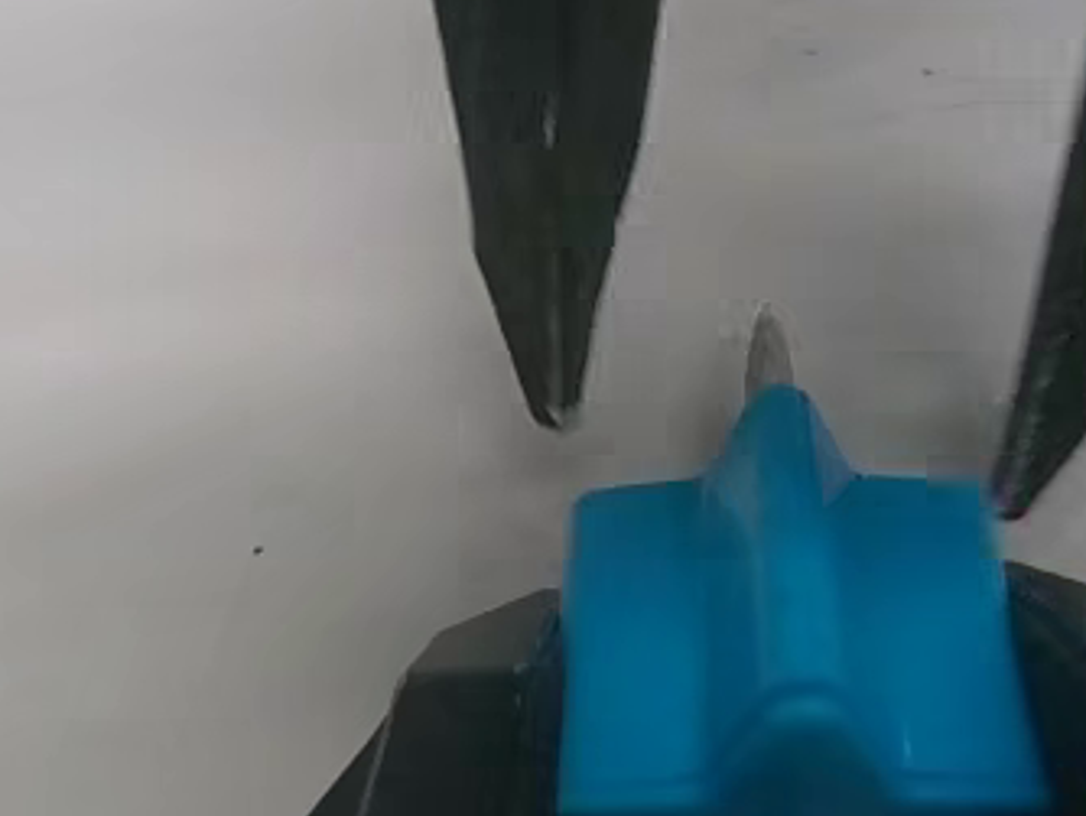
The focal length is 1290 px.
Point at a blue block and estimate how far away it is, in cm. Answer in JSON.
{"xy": [791, 671], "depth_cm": 7.3}
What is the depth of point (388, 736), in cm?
7.4
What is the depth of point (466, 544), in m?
0.124
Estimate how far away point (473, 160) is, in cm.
11.1
